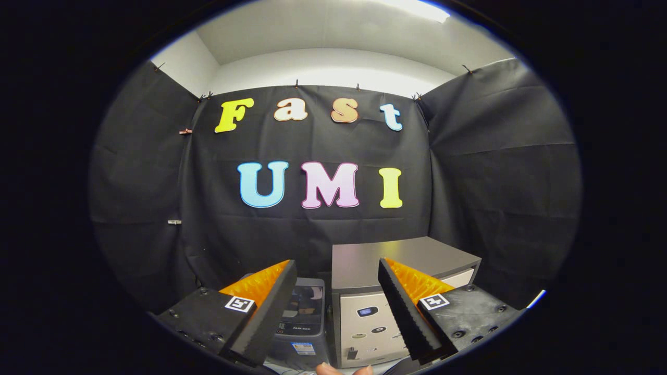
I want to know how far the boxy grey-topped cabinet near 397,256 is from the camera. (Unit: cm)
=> 45 centimeters
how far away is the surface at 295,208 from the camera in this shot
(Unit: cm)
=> 97 centimeters
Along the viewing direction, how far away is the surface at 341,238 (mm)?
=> 1002 millimeters
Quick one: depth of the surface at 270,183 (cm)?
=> 96 centimeters
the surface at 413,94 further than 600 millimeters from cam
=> yes
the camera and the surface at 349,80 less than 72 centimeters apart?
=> no
